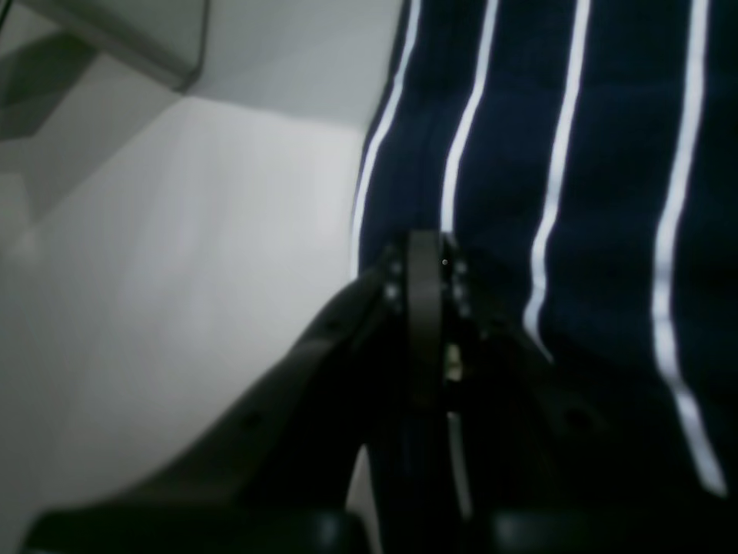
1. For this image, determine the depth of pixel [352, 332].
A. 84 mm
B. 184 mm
A.
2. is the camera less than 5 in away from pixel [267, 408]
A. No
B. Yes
B.
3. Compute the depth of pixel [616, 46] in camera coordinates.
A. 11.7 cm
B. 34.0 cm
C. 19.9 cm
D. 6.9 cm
A.
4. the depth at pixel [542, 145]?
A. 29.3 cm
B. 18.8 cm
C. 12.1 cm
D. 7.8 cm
C.
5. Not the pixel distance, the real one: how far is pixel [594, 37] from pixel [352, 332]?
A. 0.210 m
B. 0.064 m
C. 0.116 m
C.
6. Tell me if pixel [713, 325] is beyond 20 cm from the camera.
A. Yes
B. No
B.
